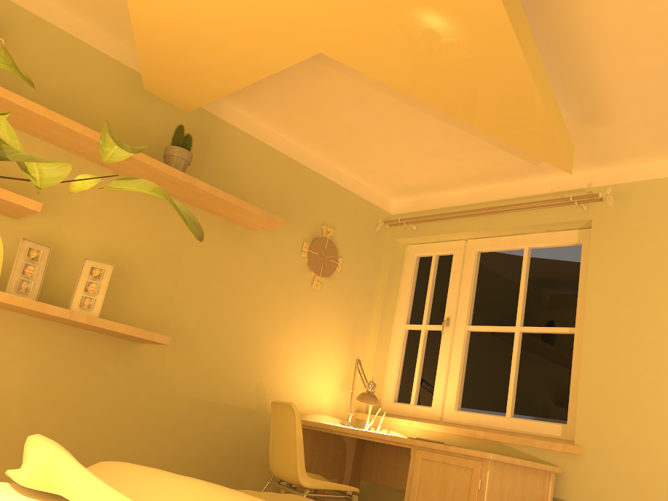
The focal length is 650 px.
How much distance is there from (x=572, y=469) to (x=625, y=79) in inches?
76.2

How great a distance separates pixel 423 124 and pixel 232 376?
1.80m

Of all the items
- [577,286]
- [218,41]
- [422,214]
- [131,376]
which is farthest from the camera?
[422,214]

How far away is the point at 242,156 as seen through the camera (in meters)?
3.88

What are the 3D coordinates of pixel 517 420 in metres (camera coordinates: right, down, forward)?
(1.06, 0.99, 3.73)

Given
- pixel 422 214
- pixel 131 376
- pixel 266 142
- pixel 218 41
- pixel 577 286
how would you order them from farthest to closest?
1. pixel 422 214
2. pixel 266 142
3. pixel 577 286
4. pixel 131 376
5. pixel 218 41

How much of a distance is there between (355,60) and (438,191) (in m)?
1.95

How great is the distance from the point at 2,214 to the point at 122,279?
64cm

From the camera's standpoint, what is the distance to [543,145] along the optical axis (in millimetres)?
3058

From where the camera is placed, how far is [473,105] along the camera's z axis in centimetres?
284

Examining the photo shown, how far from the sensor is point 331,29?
2500 millimetres

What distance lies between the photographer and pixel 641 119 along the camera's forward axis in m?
3.14

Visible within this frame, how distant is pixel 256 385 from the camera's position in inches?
151

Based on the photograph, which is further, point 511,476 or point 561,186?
point 561,186

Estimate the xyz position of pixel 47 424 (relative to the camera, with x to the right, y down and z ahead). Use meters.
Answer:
(-1.32, 0.80, 3.00)

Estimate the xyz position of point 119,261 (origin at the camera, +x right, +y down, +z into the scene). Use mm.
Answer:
(-1090, 57, 3297)

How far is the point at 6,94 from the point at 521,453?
307 cm

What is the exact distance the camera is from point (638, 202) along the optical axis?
3.51m

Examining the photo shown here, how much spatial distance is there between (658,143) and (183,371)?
2.78 meters

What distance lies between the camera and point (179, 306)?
3.52m

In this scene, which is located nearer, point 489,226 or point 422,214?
point 489,226

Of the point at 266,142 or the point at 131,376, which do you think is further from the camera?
the point at 266,142

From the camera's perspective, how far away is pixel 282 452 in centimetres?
326
